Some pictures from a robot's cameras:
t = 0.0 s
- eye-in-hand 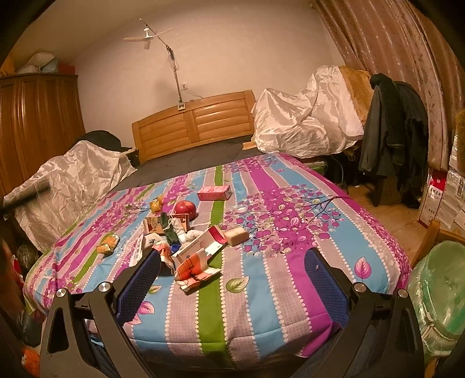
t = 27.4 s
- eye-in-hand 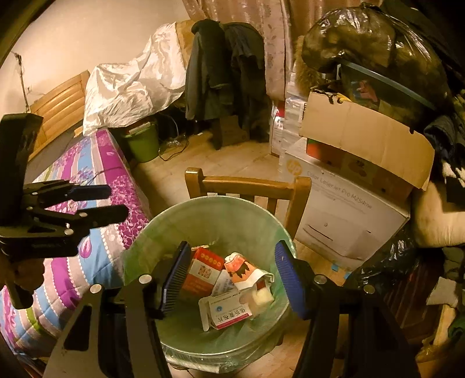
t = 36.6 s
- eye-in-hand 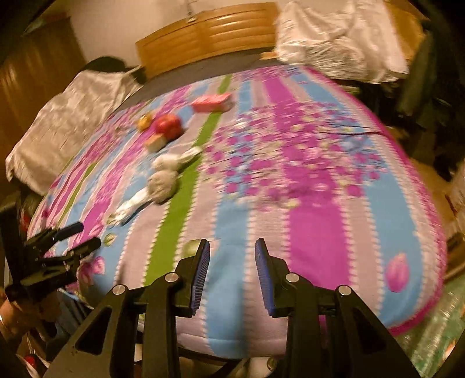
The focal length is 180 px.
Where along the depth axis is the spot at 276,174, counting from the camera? 26.6 cm
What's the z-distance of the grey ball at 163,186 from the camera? 28.2 cm
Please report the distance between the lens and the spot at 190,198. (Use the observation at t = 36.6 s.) 28.0 cm
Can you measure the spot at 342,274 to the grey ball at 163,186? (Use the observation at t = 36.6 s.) 28.5 cm
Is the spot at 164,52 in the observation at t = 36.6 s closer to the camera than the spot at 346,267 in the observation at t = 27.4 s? no
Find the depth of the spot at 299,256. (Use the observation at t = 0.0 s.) 34.9 cm
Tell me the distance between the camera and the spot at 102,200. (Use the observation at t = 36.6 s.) 34.8 cm
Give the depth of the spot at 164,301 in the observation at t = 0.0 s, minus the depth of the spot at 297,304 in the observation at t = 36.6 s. 24.1 cm
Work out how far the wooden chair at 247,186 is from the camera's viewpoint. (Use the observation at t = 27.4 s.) 35.5 cm
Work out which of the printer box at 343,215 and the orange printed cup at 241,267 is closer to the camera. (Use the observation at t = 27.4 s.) the orange printed cup
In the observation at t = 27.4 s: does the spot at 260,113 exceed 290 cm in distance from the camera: no
